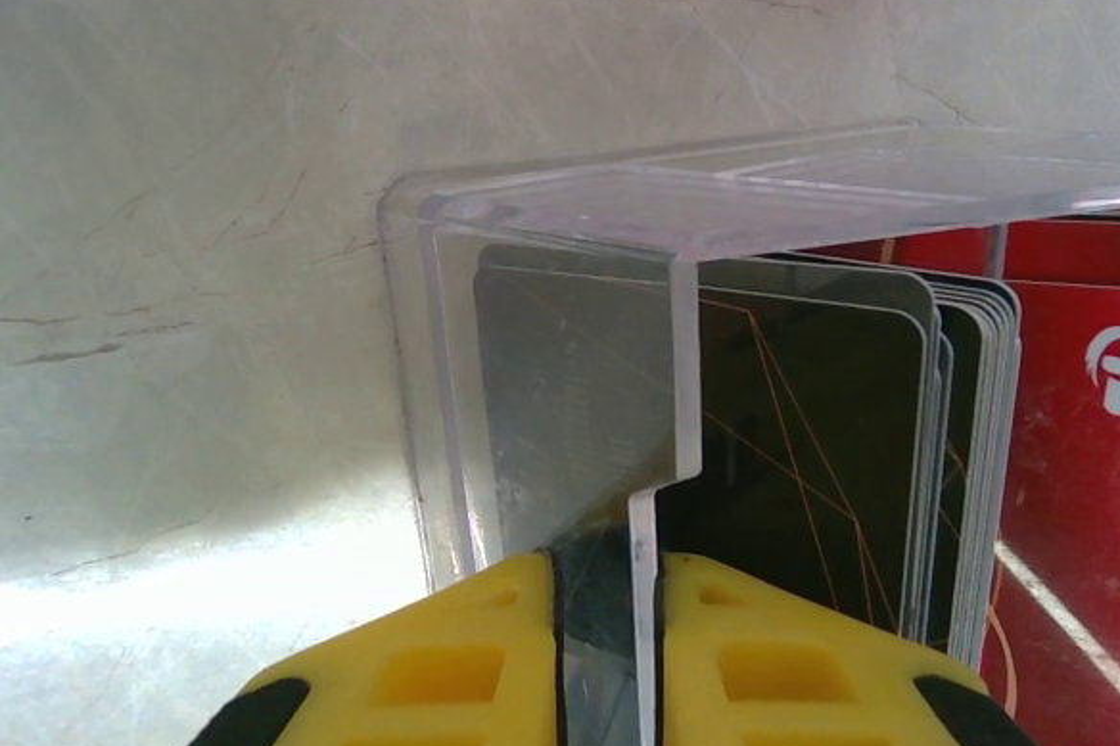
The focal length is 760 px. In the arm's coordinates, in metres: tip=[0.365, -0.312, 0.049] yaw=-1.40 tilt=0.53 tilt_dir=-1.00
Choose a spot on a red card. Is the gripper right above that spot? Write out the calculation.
Red card: pixel (1115, 482)
Where the gripper would land: (609, 598)
Gap right in the picture: about 0.050 m
Gap up in the picture: about 0.016 m
Picture right, in the arm's axes = (cos(yaw), sin(yaw)) = (cos(-1.40), sin(-1.40)) = (0.170, -0.985)
Picture up, in the arm's axes = (-sin(yaw), cos(yaw)) = (0.985, 0.170)
Move = gap right * picture right + gap up * picture up = 0.050 * (0.170, -0.985) + 0.016 * (0.985, 0.170) = (0.024, -0.047) m
Goal = tip + move = (0.365, -0.312) + (0.024, -0.047) = (0.389, -0.359) m
Distance to move = sqrt(0.024^2 + (-0.047)^2) = 0.053 m
Lined up (within 0.02 m)? 0.053 >= 0.02, so no
